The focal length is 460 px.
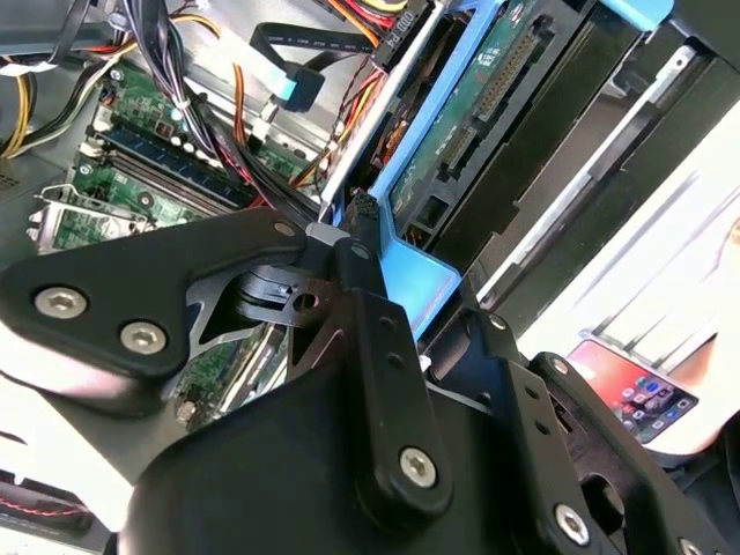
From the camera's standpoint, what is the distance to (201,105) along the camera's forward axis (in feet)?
0.83

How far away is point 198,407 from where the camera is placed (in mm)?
406

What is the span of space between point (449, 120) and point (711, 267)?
14.28 inches

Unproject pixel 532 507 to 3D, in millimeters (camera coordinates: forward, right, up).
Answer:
(66, 24, -34)

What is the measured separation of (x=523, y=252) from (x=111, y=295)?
0.525 feet

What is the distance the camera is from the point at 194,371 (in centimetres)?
41.0

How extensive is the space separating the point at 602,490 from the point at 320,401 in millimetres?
66

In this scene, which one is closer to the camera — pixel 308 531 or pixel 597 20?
pixel 308 531

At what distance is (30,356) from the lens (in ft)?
0.20

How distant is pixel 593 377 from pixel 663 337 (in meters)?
0.07

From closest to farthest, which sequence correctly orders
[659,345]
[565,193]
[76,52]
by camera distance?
1. [565,193]
2. [76,52]
3. [659,345]

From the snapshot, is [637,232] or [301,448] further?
[637,232]

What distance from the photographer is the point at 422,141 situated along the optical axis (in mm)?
158

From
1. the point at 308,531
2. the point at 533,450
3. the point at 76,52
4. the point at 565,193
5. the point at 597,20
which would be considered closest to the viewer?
the point at 308,531

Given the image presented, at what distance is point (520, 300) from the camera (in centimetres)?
19.4

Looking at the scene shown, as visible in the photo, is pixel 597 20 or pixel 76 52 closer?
pixel 597 20

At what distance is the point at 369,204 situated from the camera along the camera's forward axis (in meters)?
0.16

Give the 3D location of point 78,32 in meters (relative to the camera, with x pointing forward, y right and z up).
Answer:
(0.235, -0.150, 0.126)

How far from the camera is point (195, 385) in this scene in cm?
41.4

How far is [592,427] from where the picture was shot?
0.329ft

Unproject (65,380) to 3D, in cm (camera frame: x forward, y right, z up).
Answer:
(6.1, -4.1, -1.4)
